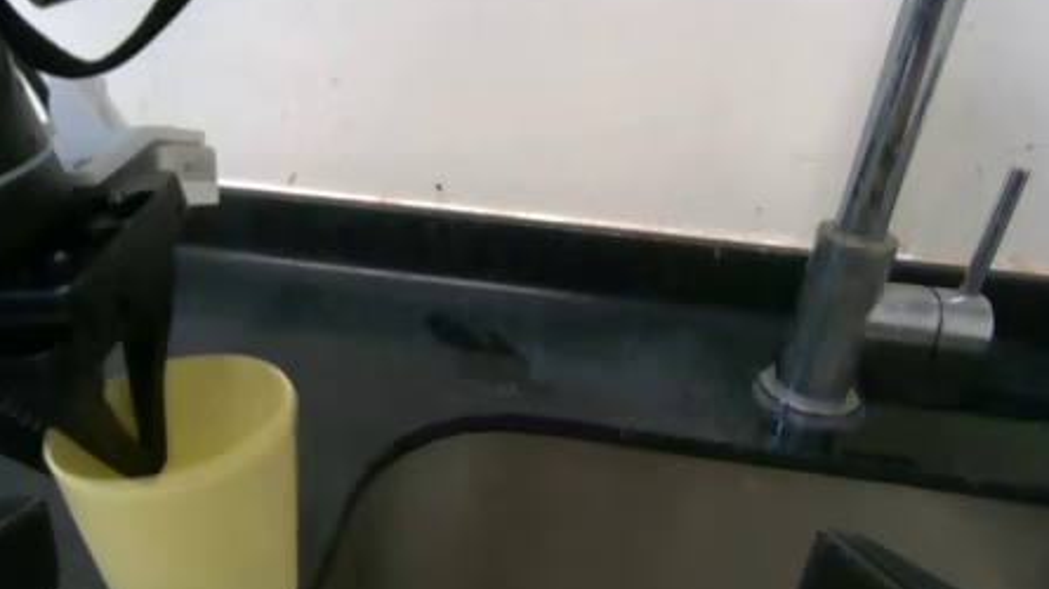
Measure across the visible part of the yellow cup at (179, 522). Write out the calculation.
Physical size ≈ 6.5 cm
Opposite edges: (96, 564), (292, 466)
Apparent size = √((292 − 96)² + (564 − 466)²) = 219 px
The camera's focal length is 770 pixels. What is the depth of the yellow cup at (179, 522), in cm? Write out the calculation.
Distance from the camera = focal length × physical size ÷ apparent size = 770 × 6.5 ÷ 219 = 22.9 cm
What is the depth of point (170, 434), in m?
0.269
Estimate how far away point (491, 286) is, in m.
0.505
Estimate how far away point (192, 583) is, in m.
0.232
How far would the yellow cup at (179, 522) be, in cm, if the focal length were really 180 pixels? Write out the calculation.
Distance from the camera = focal length × physical size ÷ apparent size = 180 × 6.5 ÷ 219 = 5.3 cm
